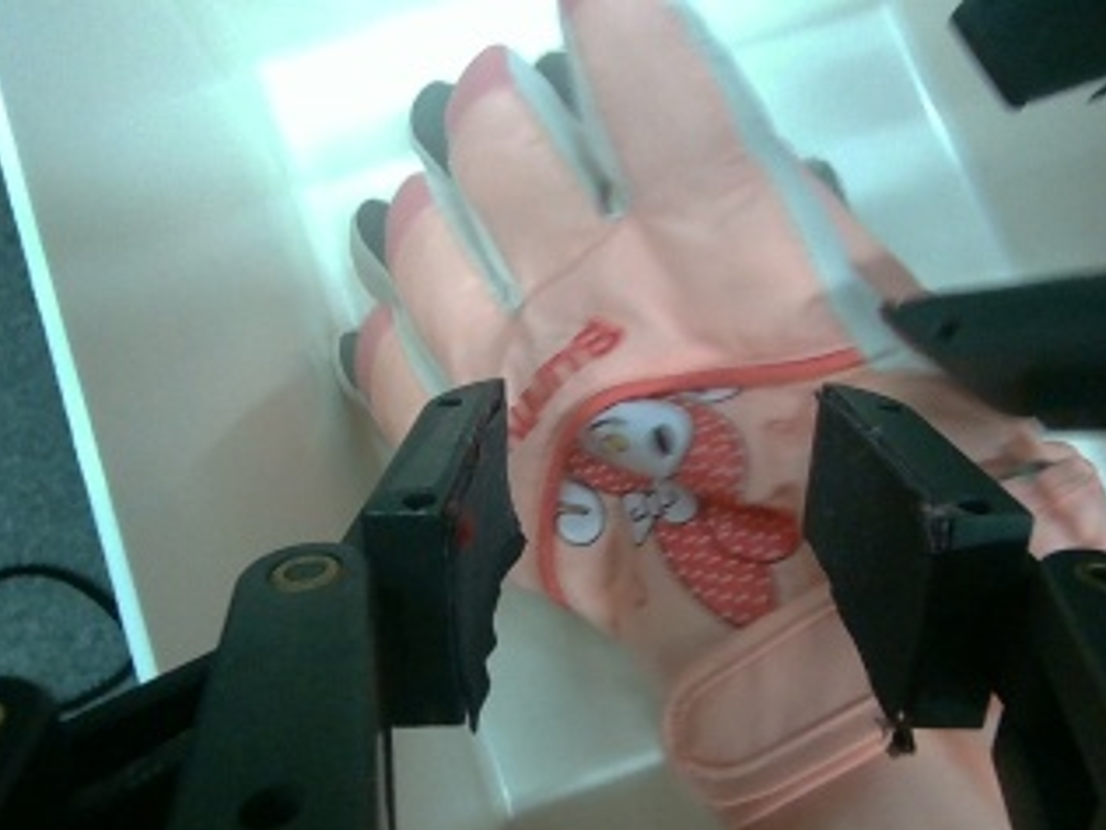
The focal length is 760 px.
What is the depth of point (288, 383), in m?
0.170
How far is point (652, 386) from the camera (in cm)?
10.4
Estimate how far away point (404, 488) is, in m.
0.076
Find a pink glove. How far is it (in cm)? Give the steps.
Location: (621, 260)
Edges: (529, 543), (874, 241)
Apparent size = √((874 - 529)² + (543 - 241)²) = 459 px
True size ≈ 6.8 cm
Depth = focal length × true size / apparent size = 760 × 6.8 / 459 = 11.3 cm
